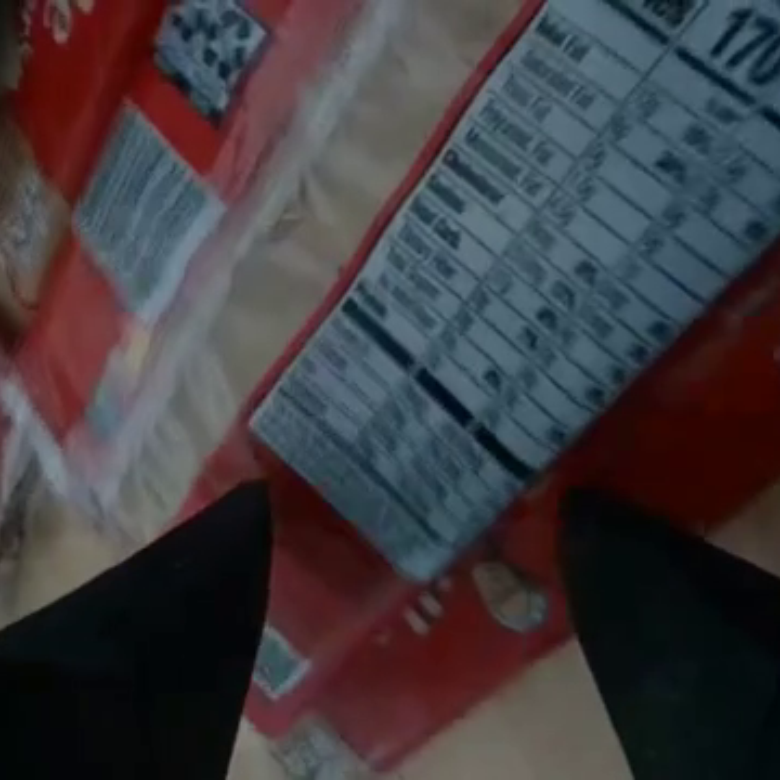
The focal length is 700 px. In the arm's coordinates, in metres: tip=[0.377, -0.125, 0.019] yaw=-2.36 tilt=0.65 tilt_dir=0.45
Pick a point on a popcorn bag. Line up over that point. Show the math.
Popcorn bag: at (664, 269)
Where the gripper would land: (427, 518)
Error right in the picture ≈ 0.032 m
Error up in the picture ≈ 0.038 m
Picture right, in the arm's axes = (cos(yaw), sin(yaw)) = (cos(-2.36), sin(-2.36)) = (-0.710, -0.704)
Picture up, in the arm's axes = (-sin(yaw), cos(yaw)) = (0.704, -0.710)
Move = error right × picture right + error up × picture up = 0.032 × (-0.710, -0.704) + 0.038 × (0.704, -0.710) = (0.004, -0.050) m
New position = tip + move = (0.377, -0.125) + (0.004, -0.050) = (0.381, -0.175) m
Length of the move = √(0.004² + (-0.050)²) = 0.050 m
Lined up already (within 0.02 m)? 0.050 ≥ 0.02, so no
